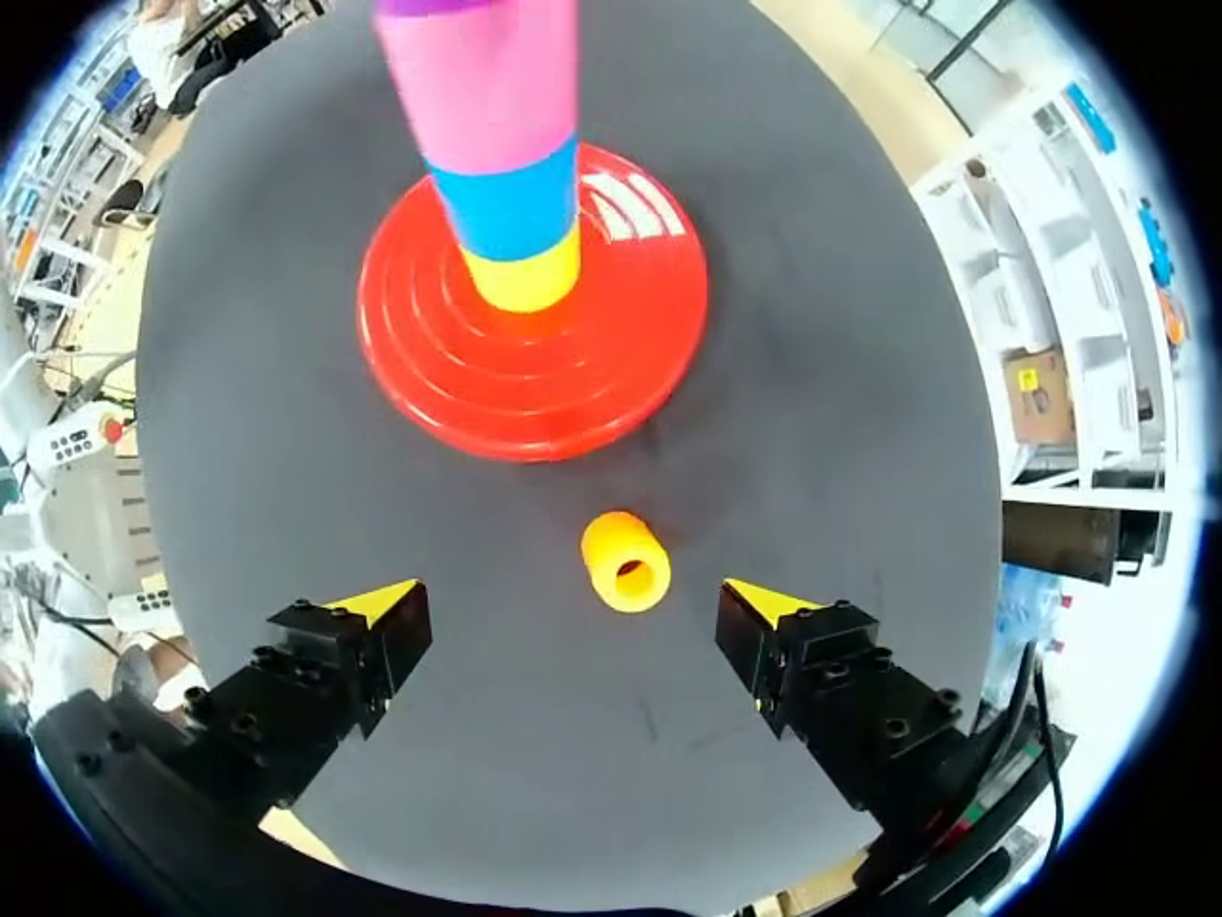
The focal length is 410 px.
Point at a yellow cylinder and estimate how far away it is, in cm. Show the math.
Pixel: (625, 558)
Opposite edges: (593, 585), (656, 538)
Size in the image = sqrt((656 - 593)^2 + (585 - 538)^2) = 79 px
Physical size ≈ 2.7 cm
Distance = focal length * physical size / size in the image = 410 * 2.7 / 79 = 14.0 cm
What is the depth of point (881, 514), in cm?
19.4
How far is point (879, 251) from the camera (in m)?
0.20
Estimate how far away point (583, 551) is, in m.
0.18
